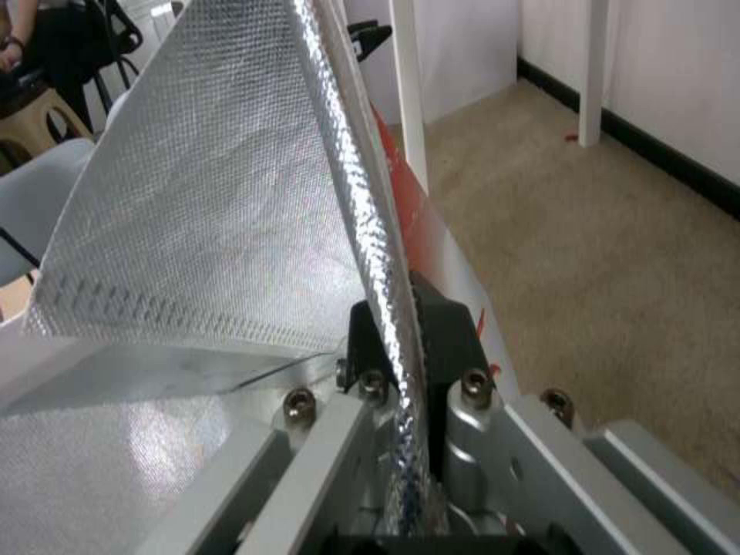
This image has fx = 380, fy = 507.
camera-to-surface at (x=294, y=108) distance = 14 centimetres
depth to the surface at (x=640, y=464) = 7 centimetres
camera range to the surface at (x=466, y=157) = 123 centimetres
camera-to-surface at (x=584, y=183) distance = 99 centimetres
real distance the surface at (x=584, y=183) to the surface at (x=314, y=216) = 103 centimetres
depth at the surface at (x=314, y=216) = 17 centimetres
